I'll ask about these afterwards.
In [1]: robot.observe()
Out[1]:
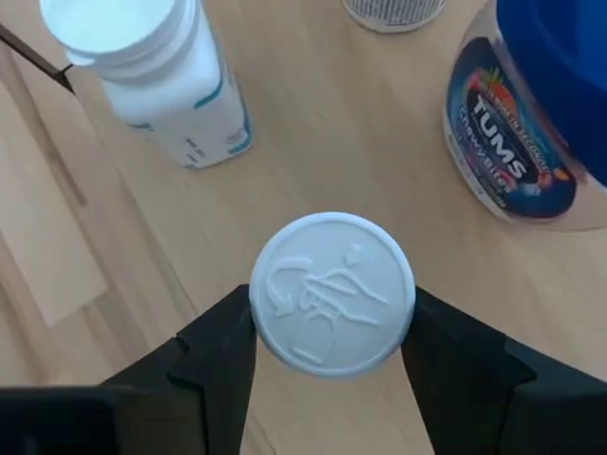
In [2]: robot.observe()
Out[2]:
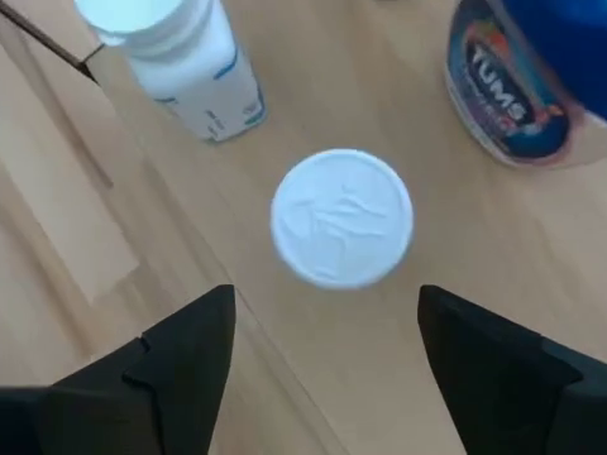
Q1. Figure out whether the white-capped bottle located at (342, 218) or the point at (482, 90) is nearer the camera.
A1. white-capped bottle located at (342, 218)

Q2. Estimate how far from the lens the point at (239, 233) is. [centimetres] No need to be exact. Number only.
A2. 19

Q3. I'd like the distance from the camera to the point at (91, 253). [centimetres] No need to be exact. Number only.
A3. 25

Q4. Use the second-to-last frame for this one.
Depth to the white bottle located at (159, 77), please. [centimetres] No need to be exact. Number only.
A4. 12

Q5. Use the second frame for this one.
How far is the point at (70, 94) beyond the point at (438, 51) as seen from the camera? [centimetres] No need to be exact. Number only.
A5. 7

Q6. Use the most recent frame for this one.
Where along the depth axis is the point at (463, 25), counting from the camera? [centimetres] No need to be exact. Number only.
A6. 15

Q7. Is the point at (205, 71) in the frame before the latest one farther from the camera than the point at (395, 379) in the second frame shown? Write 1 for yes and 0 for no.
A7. 0

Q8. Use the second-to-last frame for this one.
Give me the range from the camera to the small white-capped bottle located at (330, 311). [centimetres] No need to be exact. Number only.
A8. 9

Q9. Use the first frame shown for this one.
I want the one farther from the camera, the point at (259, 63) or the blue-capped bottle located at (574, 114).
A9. point at (259, 63)

